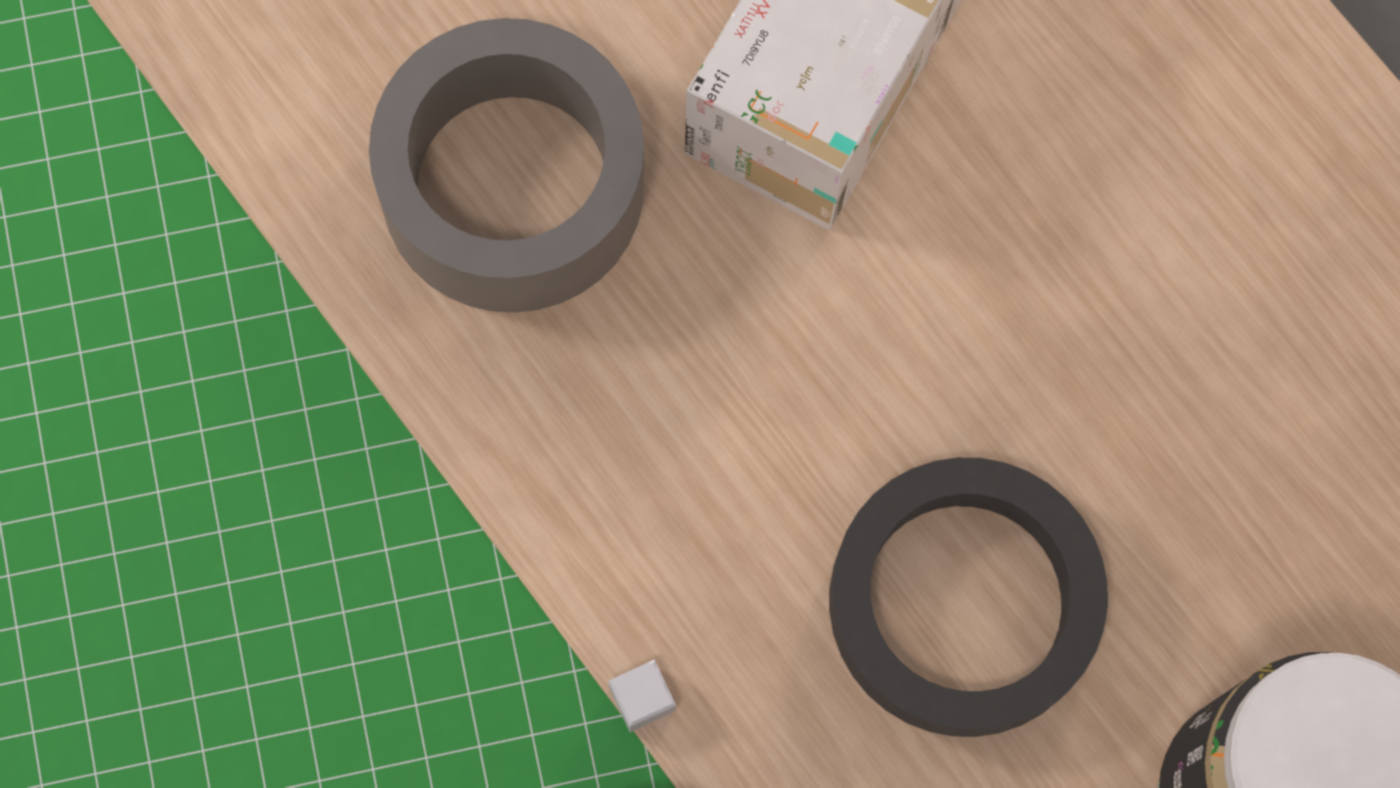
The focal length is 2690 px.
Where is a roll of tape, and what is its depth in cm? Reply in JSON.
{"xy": [1021, 508], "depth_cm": 103.1}
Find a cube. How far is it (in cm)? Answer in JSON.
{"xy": [642, 695], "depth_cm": 101.5}
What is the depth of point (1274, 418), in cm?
106.6
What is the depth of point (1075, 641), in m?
1.02
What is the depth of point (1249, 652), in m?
1.04
